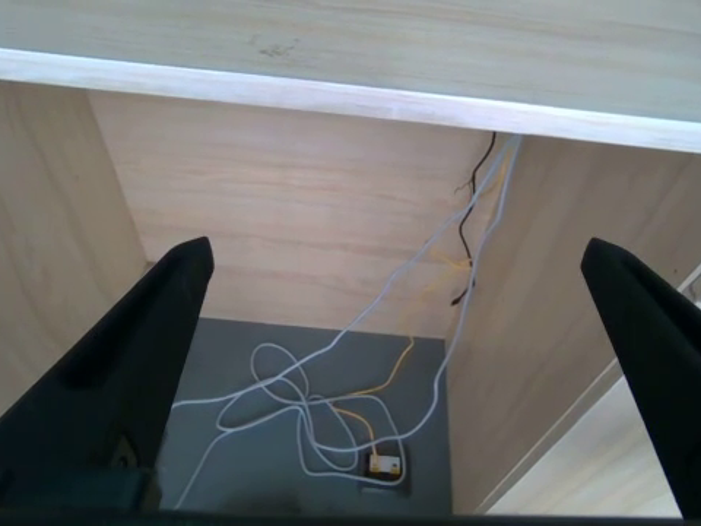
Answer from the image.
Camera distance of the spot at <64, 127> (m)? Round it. 0.77 m
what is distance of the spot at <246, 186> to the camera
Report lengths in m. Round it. 0.95 m
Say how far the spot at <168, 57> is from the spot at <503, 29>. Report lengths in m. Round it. 0.20 m
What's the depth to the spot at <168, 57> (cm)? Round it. 24 cm
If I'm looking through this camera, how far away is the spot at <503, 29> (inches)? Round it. 12 in
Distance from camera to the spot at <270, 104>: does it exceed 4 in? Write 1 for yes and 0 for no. 1
